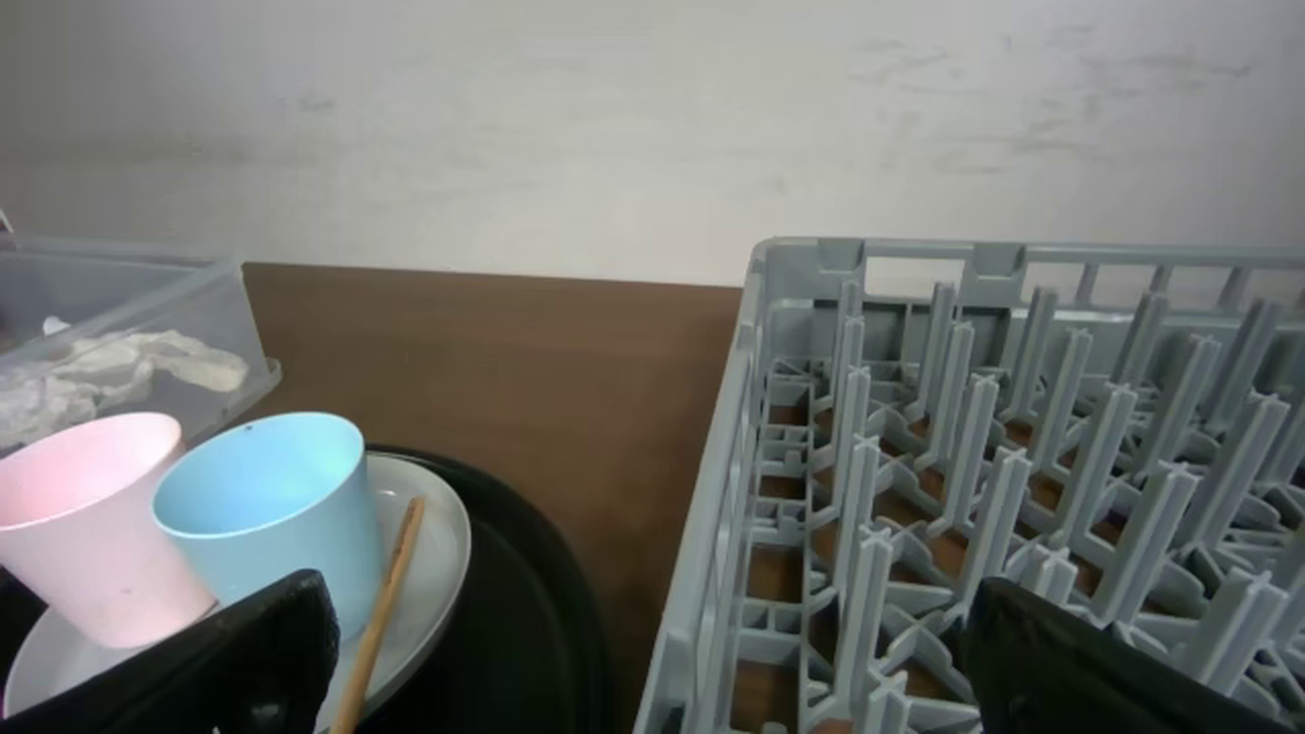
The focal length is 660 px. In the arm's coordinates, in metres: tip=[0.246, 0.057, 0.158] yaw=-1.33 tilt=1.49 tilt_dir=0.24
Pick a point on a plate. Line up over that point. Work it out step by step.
Plate: at (62, 659)
Going straight down, the gripper lands: below the picture
Offset right in the picture ~ -0.256 m
Offset up in the picture ~ 0.115 m
Picture right, in the arm's axes = (cos(yaw), sin(yaw)) = (cos(-1.33), sin(-1.33)) = (0.238, -0.971)
Picture up, in the arm's axes = (-sin(yaw), cos(yaw)) = (0.971, 0.238)
Move = offset right * picture right + offset up * picture up = -0.256 * (0.238, -0.971) + 0.115 * (0.971, 0.238) = (0.051, 0.276) m
Goal = tip + move = (0.246, 0.057) + (0.051, 0.276) = (0.297, 0.333) m
Length of the move = sqrt(0.051**2 + 0.276**2) = 0.281 m
Lined up before the move (within 0.02 m)? 0.281 >= 0.02, so no
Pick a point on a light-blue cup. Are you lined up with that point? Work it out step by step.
Light-blue cup: at (278, 533)
Going straight down, the gripper lands: below the picture
Offset right in the picture ~ -0.133 m
Offset up in the picture ~ 0.105 m
Picture right, in the arm's axes = (cos(yaw), sin(yaw)) = (cos(-1.33), sin(-1.33)) = (0.238, -0.971)
Picture up, in the arm's axes = (-sin(yaw), cos(yaw)) = (0.971, 0.238)
Move = offset right * picture right + offset up * picture up = -0.133 * (0.238, -0.971) + 0.105 * (0.971, 0.238) = (0.070, 0.154) m
Goal = tip + move = (0.246, 0.057) + (0.070, 0.154) = (0.316, 0.211) m
Length of the move = sqrt(0.070**2 + 0.154**2) = 0.169 m
Lined up (within 0.02 m)? 0.169 >= 0.02, so no
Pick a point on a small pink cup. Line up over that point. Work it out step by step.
Small pink cup: at (88, 551)
Going straight down, the gripper lands: below the picture
Offset right in the picture ~ -0.217 m
Offset up in the picture ~ 0.115 m
Picture right, in the arm's axes = (cos(yaw), sin(yaw)) = (cos(-1.33), sin(-1.33)) = (0.238, -0.971)
Picture up, in the arm's axes = (-sin(yaw), cos(yaw)) = (0.971, 0.238)
Move = offset right * picture right + offset up * picture up = -0.217 * (0.238, -0.971) + 0.115 * (0.971, 0.238) = (0.060, 0.238) m
Goal = tip + move = (0.246, 0.057) + (0.060, 0.238) = (0.306, 0.295) m
Length of the move = sqrt(0.060**2 + 0.238**2) = 0.245 m
Lined up before the move (within 0.02 m)? 0.245 >= 0.02, so no
